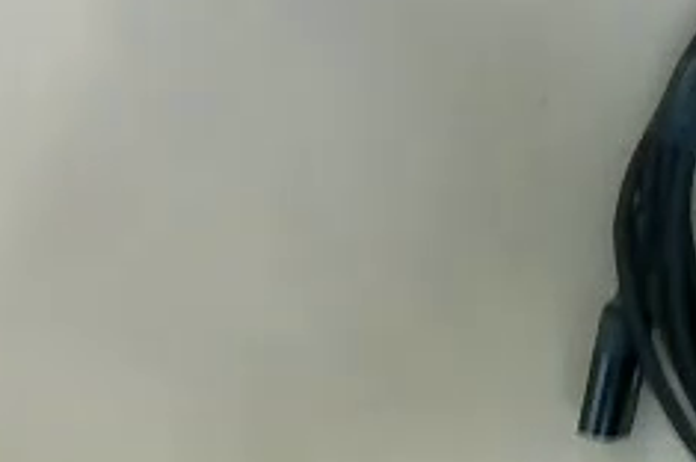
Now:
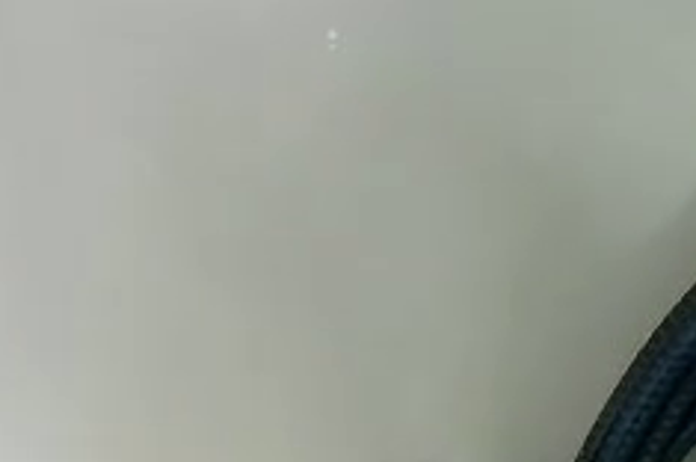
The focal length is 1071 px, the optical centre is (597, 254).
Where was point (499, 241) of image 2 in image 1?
out of view
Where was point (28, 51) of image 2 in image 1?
out of view
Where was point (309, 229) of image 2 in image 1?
out of view
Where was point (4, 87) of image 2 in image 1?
out of view
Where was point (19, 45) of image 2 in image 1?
out of view
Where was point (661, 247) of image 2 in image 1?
out of view
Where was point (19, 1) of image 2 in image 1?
out of view
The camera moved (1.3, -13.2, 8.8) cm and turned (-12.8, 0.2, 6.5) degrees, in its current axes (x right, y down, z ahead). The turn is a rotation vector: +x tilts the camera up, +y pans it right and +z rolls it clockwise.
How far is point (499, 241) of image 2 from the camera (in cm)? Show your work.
Same point in image 1: out of view, so can't triangulate
Estimated depth ≈ 15.0 cm
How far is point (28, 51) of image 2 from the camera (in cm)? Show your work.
Same point in image 1: out of view, so can't triangulate
Estimated depth ≈ 14.3 cm
